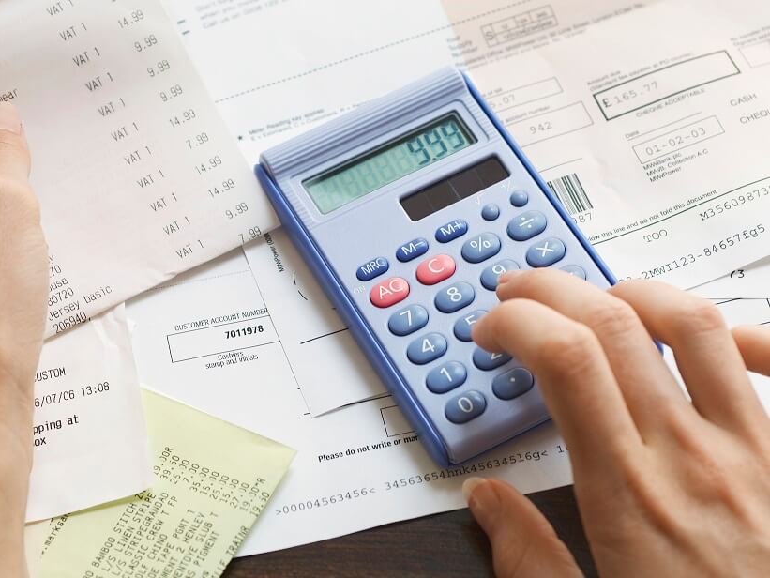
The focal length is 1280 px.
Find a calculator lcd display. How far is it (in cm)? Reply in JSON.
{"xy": [388, 163], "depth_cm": 41.8}
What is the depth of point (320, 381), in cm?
40.2
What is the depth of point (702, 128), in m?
0.432
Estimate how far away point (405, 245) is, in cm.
40.3
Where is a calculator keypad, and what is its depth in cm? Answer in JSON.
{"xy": [458, 295], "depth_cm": 39.3}
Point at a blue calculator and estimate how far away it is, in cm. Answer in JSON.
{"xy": [428, 250], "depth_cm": 40.2}
